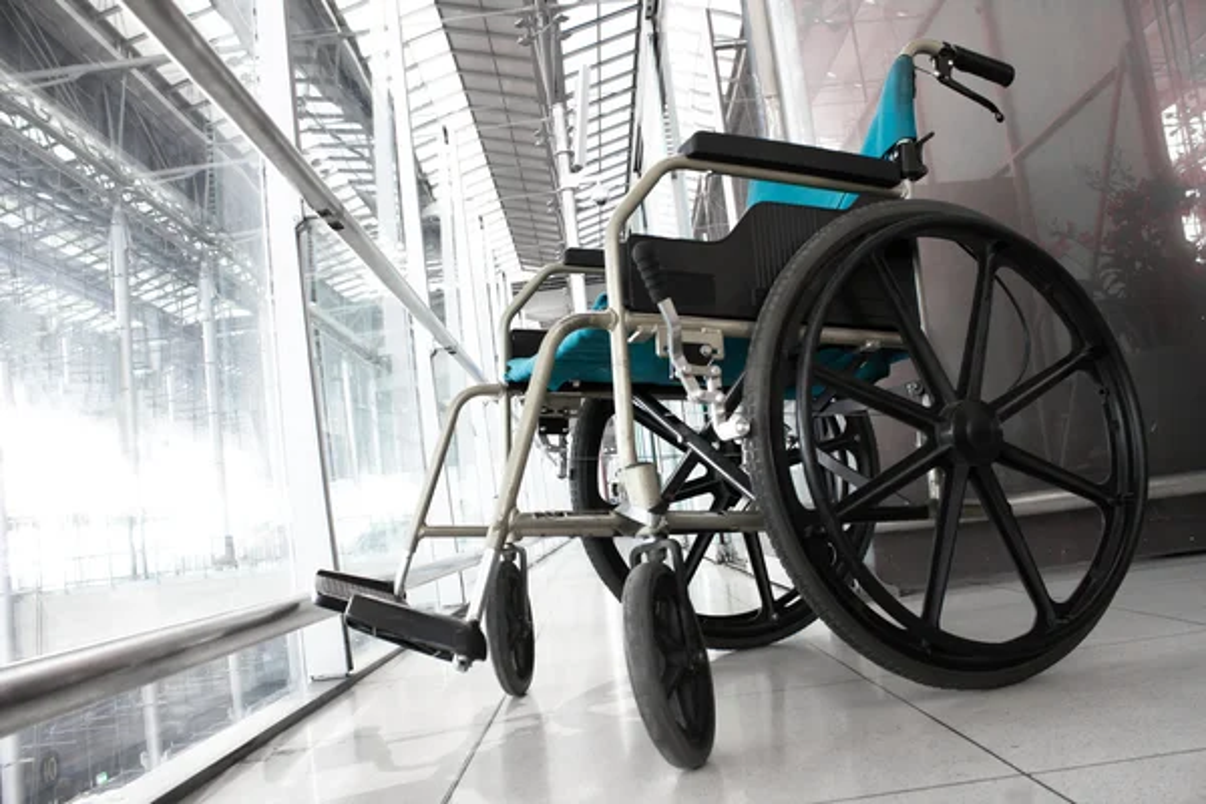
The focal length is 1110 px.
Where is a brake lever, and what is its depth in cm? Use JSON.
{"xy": [961, 89], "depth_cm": 153.1}
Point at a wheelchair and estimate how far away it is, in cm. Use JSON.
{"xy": [786, 427], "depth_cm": 134.3}
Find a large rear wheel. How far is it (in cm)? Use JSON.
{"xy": [953, 443], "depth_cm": 126.0}
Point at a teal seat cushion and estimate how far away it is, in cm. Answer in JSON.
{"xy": [656, 370], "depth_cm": 149.5}
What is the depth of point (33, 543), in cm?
106.6
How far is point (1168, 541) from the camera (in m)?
2.133
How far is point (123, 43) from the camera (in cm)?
133.1
